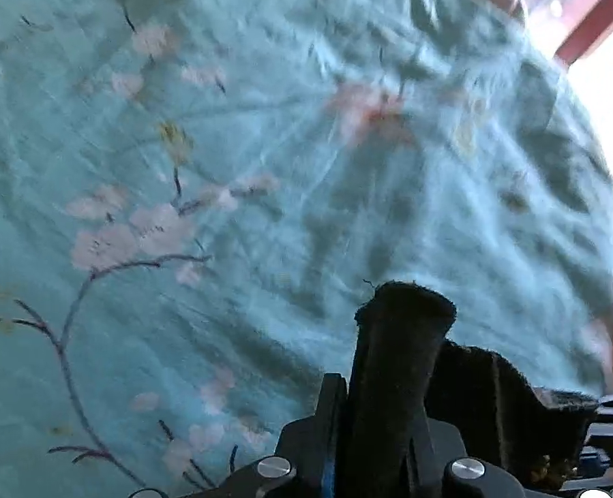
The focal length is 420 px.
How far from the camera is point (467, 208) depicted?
0.216 metres

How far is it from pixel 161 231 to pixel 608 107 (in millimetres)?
3419

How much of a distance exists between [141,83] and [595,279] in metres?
0.293

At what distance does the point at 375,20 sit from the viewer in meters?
0.303

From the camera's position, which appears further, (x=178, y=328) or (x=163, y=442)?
(x=178, y=328)

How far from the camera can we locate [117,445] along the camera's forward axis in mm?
126

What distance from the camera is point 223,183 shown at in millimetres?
190

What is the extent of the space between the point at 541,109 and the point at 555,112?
0.050 feet

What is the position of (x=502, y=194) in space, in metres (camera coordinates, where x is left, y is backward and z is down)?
(-0.116, -0.233, -0.035)

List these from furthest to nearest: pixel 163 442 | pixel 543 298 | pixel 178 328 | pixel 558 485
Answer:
pixel 543 298
pixel 178 328
pixel 163 442
pixel 558 485

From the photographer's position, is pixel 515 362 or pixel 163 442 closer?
pixel 163 442

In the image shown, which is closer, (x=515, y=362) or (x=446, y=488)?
(x=446, y=488)

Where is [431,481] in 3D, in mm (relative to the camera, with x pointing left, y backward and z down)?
(-24, -72, 46)

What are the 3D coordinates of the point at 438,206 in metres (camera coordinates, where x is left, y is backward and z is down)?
(-0.066, -0.206, -0.022)

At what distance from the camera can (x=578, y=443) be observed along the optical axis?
0.338ft

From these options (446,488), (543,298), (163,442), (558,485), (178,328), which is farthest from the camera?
(543,298)

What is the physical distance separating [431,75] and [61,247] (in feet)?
0.829

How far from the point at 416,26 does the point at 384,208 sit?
0.729ft

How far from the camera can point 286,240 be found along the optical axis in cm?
18.2

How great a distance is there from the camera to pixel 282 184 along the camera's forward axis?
0.645ft

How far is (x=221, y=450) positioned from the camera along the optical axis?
0.135 metres

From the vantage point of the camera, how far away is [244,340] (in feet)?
0.512

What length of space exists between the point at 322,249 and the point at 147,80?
0.445 feet
